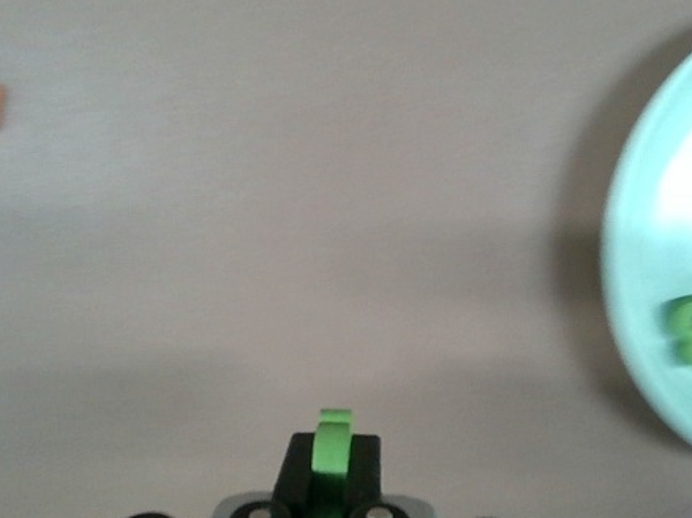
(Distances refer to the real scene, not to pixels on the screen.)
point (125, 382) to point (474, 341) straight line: 0.148 m
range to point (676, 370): 0.251 m
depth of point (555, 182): 0.253 m
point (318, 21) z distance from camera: 0.247 m
